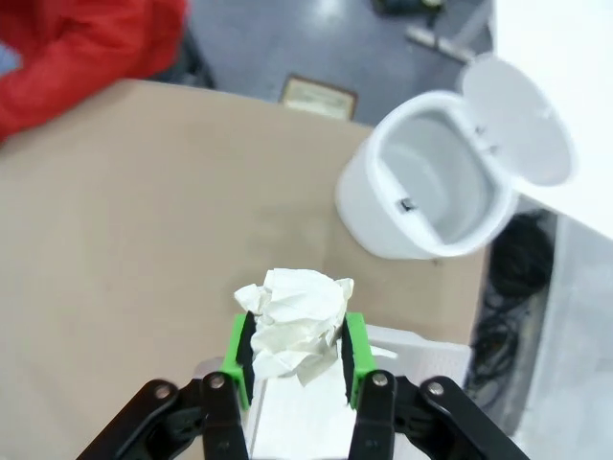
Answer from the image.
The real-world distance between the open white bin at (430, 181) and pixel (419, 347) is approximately 197 mm.
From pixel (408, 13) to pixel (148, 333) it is 1722 mm.
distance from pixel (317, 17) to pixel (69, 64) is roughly 1349 mm
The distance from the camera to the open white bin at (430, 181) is 398 mm.
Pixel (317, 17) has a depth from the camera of 1345 mm.
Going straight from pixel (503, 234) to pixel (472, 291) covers 1050 mm.
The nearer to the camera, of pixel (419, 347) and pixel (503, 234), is pixel (419, 347).
